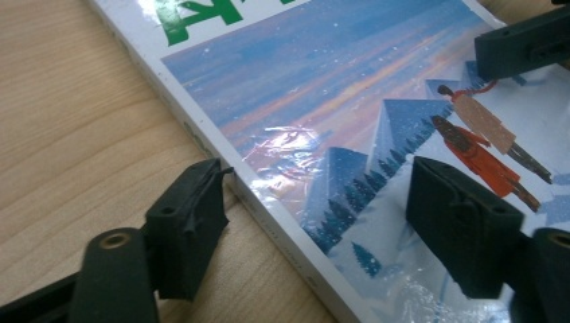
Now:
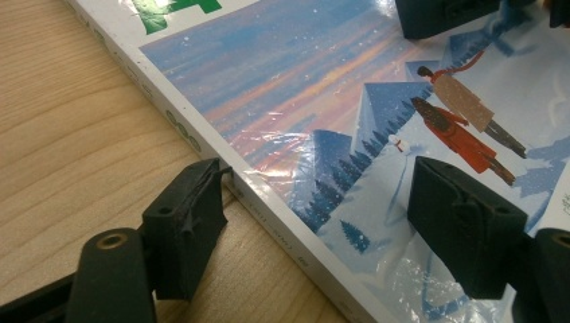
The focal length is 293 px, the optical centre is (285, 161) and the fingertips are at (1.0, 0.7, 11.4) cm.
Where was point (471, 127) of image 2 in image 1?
[493, 148]
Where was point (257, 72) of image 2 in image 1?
[275, 85]
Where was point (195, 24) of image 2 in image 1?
[216, 36]
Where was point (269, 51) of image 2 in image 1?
[288, 64]
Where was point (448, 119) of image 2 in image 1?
[469, 139]
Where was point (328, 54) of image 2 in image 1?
[348, 68]
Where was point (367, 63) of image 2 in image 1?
[387, 79]
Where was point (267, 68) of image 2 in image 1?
[285, 81]
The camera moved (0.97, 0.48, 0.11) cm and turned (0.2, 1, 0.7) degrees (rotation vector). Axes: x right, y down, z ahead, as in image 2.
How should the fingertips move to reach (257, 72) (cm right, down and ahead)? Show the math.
In image 1: (275, 85)
Lens distortion: small
Without the rotation = (275, 85) rotated by (-0.2, -1, -0.7) degrees = (269, 86)
Disparity in y = 86 − 72 = 14 px
Pixels from centre = 86 − 161 = -75 px
Depth = (focal length × move down − pixels from centre × move ahead) ÷ disparity = (293 × 0.48 − (-75) × 0.11) ÷ 14 = (140.64 − (-8.25)) ÷ 14 = 148.89 ÷ 14 = 10.6 cm
Right of the camera = (x − centre x) × depth ÷ focal length = (257 − 285) × 10.6 ÷ 293 = -1.0 cm
Down from the camera = (y − centre y) × depth ÷ focal length = (72 − 161) × 10.6 ÷ 293 = -3.2 cm
From the fingertips = (right, down, depth) − fingertips = (-1.0, -3.2, 10.6) − (1.0, 0.7, 11.4) = (-2.0, -3.9, -0.8) cm
Is that point where the fingertips would close? no
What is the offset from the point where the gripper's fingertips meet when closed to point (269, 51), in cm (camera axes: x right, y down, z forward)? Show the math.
In image 1: (288, 64)
Lens distortion: small
Without the rotation = (288, 64) rotated by (-0.2, -1, -0.7) degrees = (282, 65)
Disparity in y = 65 − 51 = 14 px
Pixels from centre = 65 − 161 = -96 px
Depth = (focal length × move down − pixels from centre × move ahead) ÷ disparity = (293 × 0.48 − (-96) × 0.11) ÷ 14 = (140.64 − (-10.56)) ÷ 14 = 151.2 ÷ 14 = 10.8 cm
Right of the camera = (x − centre x) × depth ÷ focal length = (269 − 285) × 10.8 ÷ 293 = -0.6 cm
Down from the camera = (y − centre y) × depth ÷ focal length = (51 − 161) × 10.8 ÷ 293 = -4.1 cm
From the fingertips = (right, down, depth) − fingertips = (-0.6, -4.1, 10.8) − (1.0, 0.7, 11.4) = (-1.6, -4.8, -0.6) cm
Is that point where the fingertips would close? no
